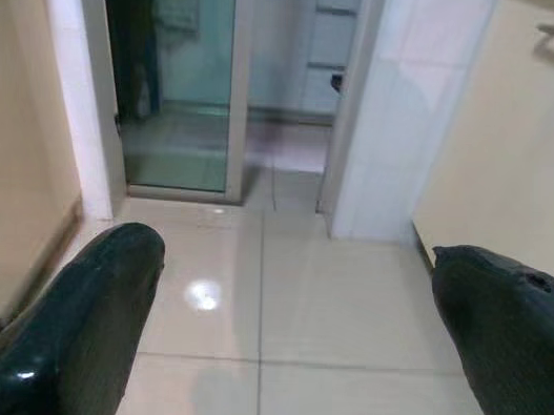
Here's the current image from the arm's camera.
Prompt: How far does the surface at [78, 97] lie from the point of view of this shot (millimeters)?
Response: 1017 mm.

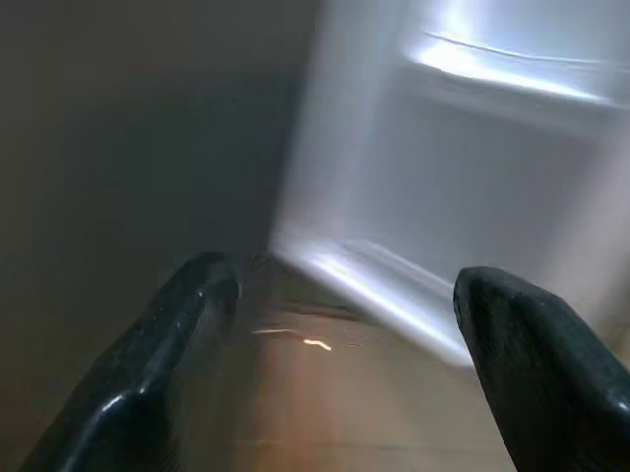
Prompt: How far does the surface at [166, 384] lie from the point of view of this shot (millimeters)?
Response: 60 mm.

